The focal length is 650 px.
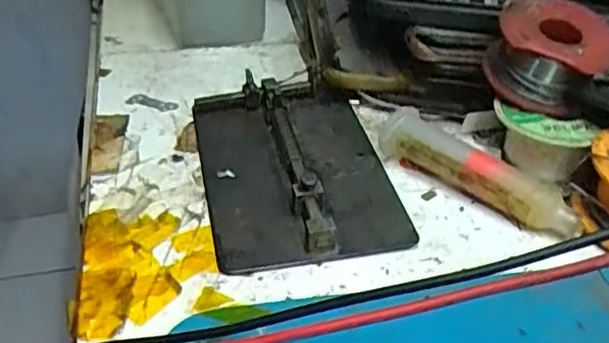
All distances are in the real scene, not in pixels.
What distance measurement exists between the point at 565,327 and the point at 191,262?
0.136 metres

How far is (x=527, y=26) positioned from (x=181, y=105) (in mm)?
168

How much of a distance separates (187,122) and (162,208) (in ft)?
0.205

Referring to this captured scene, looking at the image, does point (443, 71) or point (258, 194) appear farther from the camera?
point (443, 71)

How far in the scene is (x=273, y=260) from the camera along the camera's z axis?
0.248m

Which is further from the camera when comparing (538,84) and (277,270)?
(538,84)

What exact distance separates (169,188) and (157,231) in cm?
3.0

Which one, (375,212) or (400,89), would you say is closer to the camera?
(375,212)

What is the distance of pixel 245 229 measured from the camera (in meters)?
0.258

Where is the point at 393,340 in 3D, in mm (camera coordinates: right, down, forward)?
(30, 57, 218)

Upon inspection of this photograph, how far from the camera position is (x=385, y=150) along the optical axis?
0.977 ft

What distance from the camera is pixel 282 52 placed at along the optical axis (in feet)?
1.240

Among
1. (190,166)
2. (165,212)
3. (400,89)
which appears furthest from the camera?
(400,89)

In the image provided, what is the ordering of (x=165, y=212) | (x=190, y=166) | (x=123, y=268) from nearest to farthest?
(x=123, y=268) < (x=165, y=212) < (x=190, y=166)

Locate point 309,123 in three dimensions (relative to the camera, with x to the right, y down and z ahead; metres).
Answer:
(0.002, -0.023, 0.315)

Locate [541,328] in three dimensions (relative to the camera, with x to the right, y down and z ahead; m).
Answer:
(0.082, 0.055, 0.225)

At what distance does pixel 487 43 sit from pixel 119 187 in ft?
0.593

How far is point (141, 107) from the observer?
33.6 cm

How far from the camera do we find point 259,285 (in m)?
0.241

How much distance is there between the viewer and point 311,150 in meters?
0.299

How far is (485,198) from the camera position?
271mm

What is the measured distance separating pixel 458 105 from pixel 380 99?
3.9cm

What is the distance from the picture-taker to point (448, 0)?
31.9 centimetres
